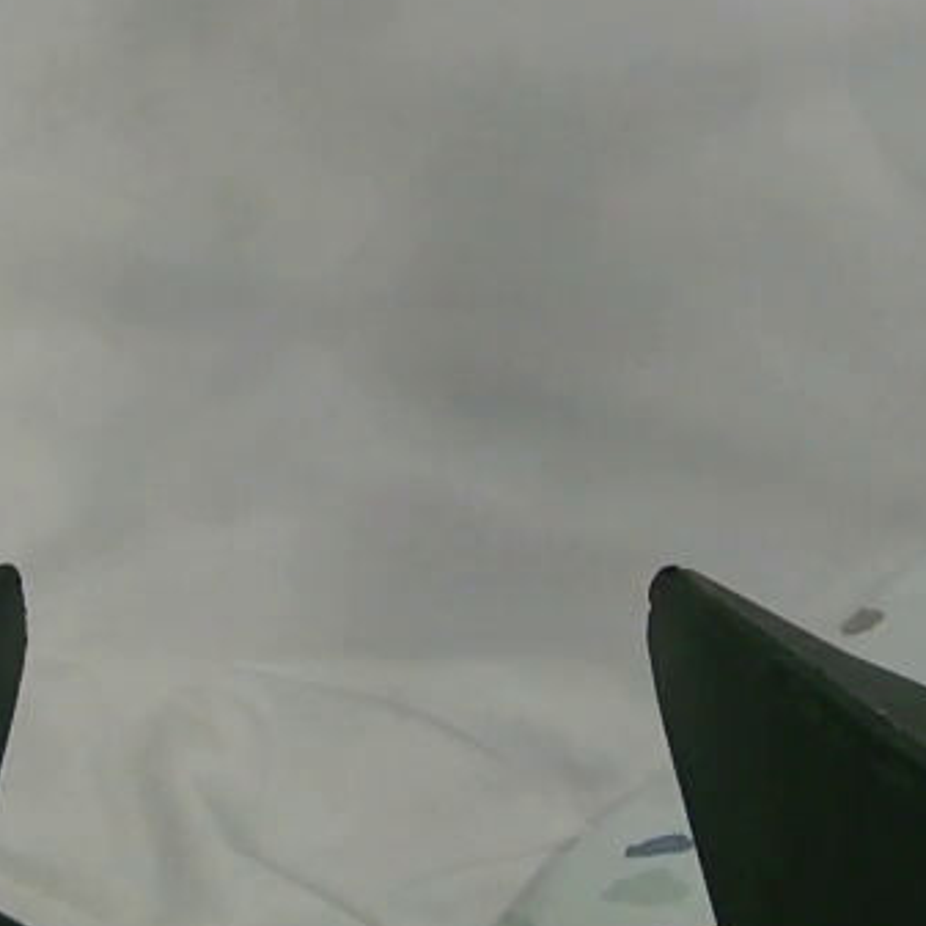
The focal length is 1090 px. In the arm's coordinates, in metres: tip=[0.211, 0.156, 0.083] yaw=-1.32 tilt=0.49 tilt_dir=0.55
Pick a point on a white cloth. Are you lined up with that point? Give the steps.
White cloth: pixel (336, 221)
Going straight down, the gripper lands at: (395, 398)
Offset right in the image ~ -0.012 m
Offset up in the image ~ 0.035 m
Image right, in the arm's axes = (cos(yaw), sin(yaw)) = (cos(-1.32), sin(-1.32)) = (0.248, -0.969)
Image up, in the arm's axes = (-sin(yaw), cos(yaw)) = (0.969, 0.248)
Move = offset right * image right + offset up * image up = -0.012 * (0.248, -0.969) + 0.035 * (0.969, 0.248) = (0.031, 0.020) m
Goal = tip + move = (0.211, 0.156) + (0.031, 0.020) = (0.242, 0.176) m
Length of the move = sqrt(0.031**2 + 0.020**2) = 0.037 m
Lined up (within 0.02 m)? 0.037 >= 0.02, so no
